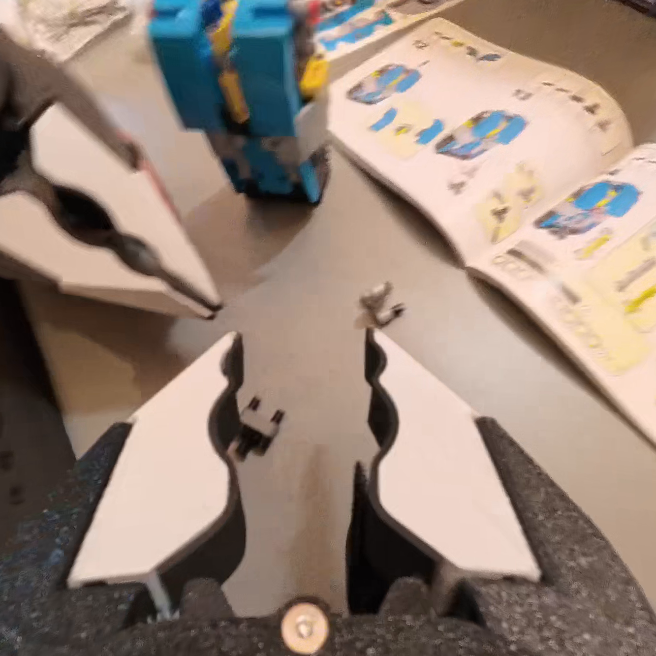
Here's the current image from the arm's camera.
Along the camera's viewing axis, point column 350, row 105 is 308 millimetres out.
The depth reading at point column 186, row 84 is 196 millimetres.
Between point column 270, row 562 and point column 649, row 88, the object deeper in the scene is point column 649, row 88.
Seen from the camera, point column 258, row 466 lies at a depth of 208 millimetres.
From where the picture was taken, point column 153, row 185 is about 178 millimetres away.
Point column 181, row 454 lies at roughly 79 millimetres from the camera.
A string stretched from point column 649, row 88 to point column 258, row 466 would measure 342 millimetres.
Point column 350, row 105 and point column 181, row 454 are 296 millimetres apart.
